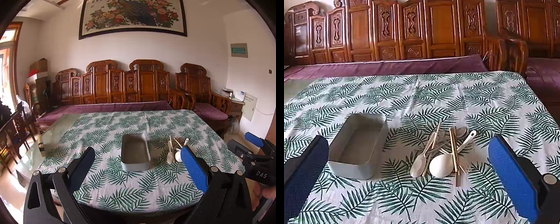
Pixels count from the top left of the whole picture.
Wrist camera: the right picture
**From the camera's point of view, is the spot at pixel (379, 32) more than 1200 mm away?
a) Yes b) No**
a

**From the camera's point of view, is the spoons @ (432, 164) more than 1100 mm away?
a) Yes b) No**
b

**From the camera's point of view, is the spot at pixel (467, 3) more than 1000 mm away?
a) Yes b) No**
a

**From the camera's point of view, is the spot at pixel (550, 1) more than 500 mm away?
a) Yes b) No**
a

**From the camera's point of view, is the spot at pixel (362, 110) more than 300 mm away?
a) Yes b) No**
a

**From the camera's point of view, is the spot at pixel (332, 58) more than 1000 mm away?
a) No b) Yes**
b

